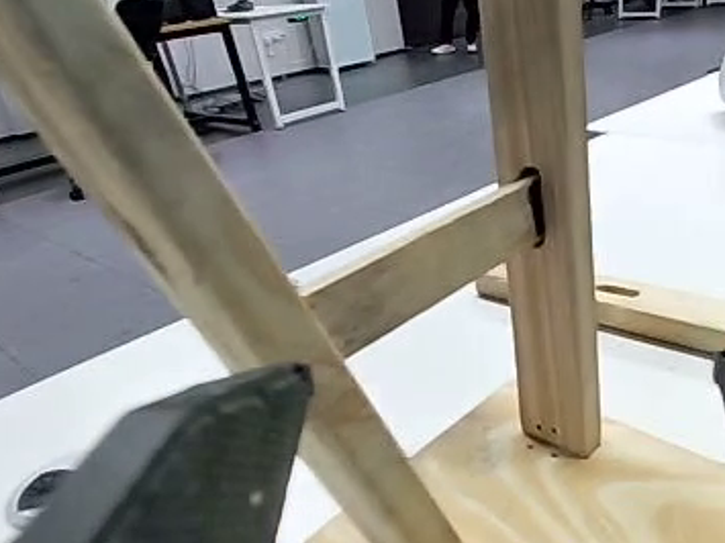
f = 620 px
Seen from the camera, the spot at pixel <658, 301> lies at a depth of 0.35 metres.
As the crow flies, the spot at pixel <515, 325> to the spot at pixel <489, 203> is 0.06 metres.
The distance of the spot at pixel <56, 523> from the spot at pixel <658, 301> is about 0.36 metres.
From the camera's viewpoint, the farther of the spot at pixel <515, 325> and the spot at pixel <66, 119> is the spot at pixel <515, 325>.
The spot at pixel <564, 278> is at a depth of 0.22 metres.
The spot at pixel <489, 203> has a depth from the camera of 0.20 metres.
From where the picture was taken, the spot at pixel <487, 490> is about 0.24 metres away.
The camera is separated from the spot at pixel <56, 523> by 0.06 metres.
